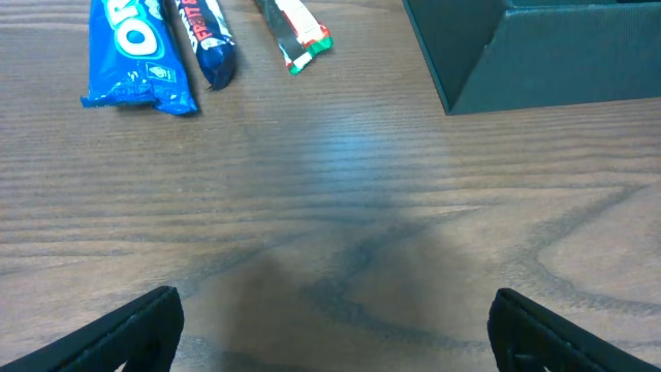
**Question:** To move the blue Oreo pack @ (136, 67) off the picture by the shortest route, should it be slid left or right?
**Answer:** left

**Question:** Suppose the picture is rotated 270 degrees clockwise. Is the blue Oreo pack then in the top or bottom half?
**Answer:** bottom

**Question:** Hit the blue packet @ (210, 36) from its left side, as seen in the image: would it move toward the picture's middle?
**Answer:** yes

